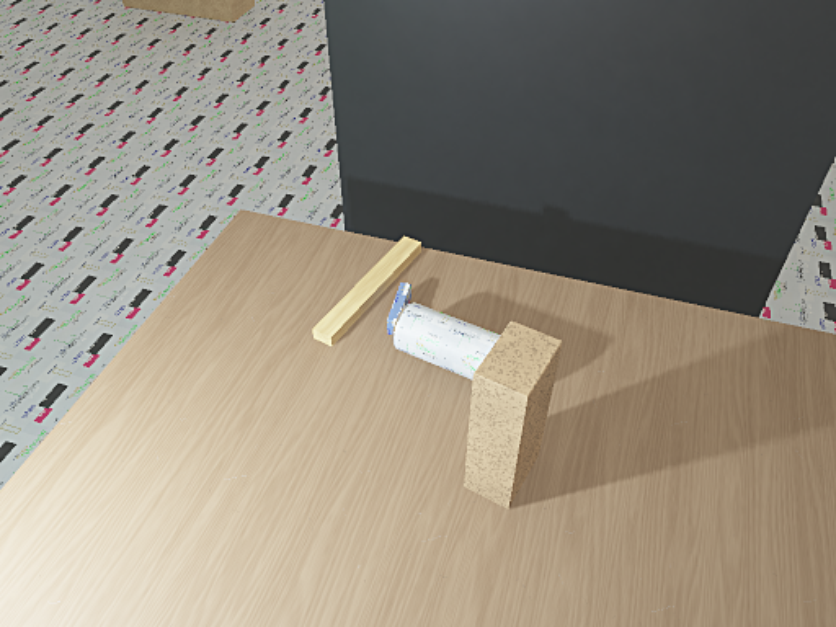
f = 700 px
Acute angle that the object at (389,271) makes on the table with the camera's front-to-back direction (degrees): 31
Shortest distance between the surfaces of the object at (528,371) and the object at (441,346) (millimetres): 40
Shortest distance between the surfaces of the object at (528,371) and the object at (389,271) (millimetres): 206
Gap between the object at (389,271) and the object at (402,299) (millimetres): 22
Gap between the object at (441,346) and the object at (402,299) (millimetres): 8
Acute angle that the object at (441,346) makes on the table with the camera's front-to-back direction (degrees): 61
